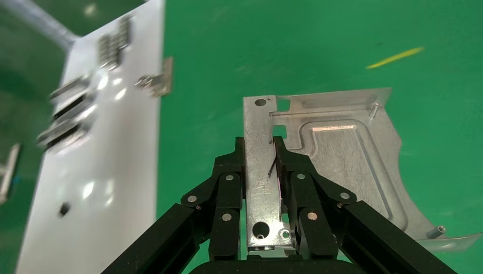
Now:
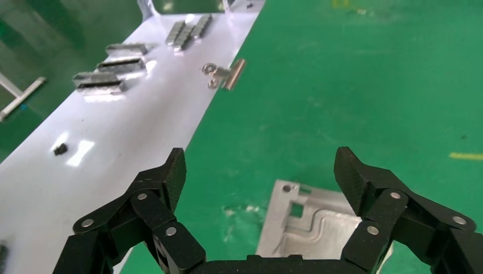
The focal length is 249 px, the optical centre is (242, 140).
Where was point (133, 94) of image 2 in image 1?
[97, 129]
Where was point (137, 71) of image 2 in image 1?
[90, 106]
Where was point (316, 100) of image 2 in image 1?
[246, 67]
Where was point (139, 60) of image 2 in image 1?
[86, 94]
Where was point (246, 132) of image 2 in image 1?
[200, 126]
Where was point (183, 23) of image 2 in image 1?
[106, 37]
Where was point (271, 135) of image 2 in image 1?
[221, 118]
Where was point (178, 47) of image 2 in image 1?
[114, 63]
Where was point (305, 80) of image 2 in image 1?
[229, 52]
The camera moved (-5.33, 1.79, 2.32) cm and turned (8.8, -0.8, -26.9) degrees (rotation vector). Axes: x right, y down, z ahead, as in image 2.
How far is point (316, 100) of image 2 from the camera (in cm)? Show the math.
Match in image 1: (246, 67)
Lens distortion: small
With the camera's turn undone = (246, 67) rotated by (-8.8, 0.8, 26.9) degrees = (272, 116)
Disparity in x = 272 − 316 = -44 px
Pixels from centre = 272 − 242 = 30 px
Depth = (focal length × move right − pixels from centre × move ahead) / disparity = (249 × (-5.33) − 30 × 2.32) / (-44) = (-1327.17 − 69.6) / (-44) = -1396.77 / (-44) = 31.7 cm
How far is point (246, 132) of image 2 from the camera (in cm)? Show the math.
Match in image 1: (200, 126)
Lens distortion: small
With the camera's turn undone = (200, 126) rotated by (-8.8, 0.8, 26.9) degrees = (206, 146)
Disparity in x = 206 − 246 = -40 px
Pixels from centre = 206 − 242 = -36 px
Depth = (focal length × move right − pixels from centre × move ahead) / disparity = (249 × (-5.33) − (-36) × 2.32) / (-40) = (-1327.17 − (-83.52)) / (-40) = -1243.65 / (-40) = 31.1 cm
